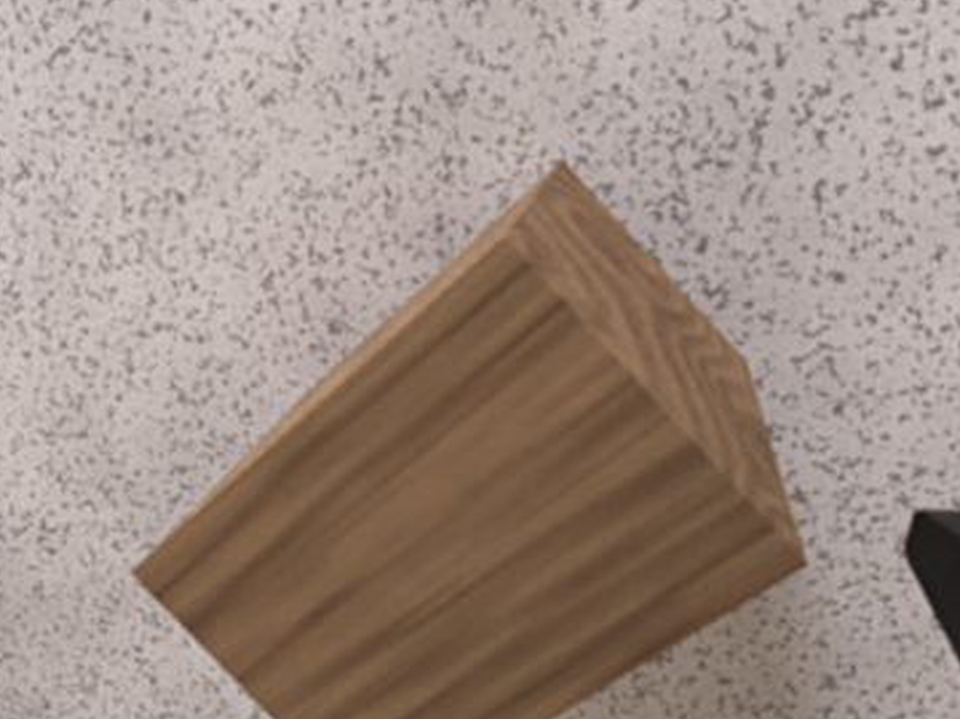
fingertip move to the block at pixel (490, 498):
right 0.7 centimeters, up 0.2 centimeters, forward 0.2 centimeters
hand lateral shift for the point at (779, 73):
right 5.2 centimeters
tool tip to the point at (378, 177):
7.4 centimeters
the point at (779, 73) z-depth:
13.1 centimeters
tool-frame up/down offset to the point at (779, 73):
up 4.0 centimeters
